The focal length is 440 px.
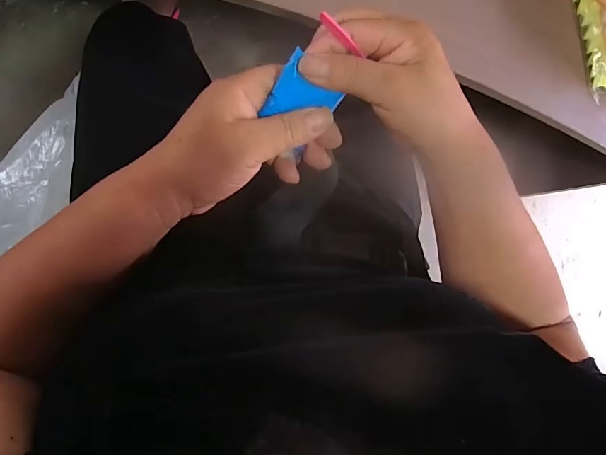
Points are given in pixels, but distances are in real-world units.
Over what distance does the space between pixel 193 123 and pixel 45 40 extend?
0.93 meters

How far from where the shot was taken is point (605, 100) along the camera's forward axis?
20.54 inches

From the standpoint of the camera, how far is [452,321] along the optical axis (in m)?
0.24

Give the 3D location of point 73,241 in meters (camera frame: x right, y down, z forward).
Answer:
(-0.141, 0.011, 0.241)

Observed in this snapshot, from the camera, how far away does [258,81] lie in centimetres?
26.1

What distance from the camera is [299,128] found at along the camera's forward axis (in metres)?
0.27

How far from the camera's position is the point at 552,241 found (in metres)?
1.31

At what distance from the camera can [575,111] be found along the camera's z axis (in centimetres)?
49.7

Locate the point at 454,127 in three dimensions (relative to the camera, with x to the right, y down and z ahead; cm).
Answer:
(9.5, -6.1, 25.5)

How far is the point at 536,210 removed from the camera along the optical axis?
1.28m

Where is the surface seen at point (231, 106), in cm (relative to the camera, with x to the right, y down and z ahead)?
(-4.3, -7.2, 25.0)

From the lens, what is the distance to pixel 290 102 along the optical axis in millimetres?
262

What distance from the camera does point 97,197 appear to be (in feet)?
0.82

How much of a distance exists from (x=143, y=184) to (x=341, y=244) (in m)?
0.14
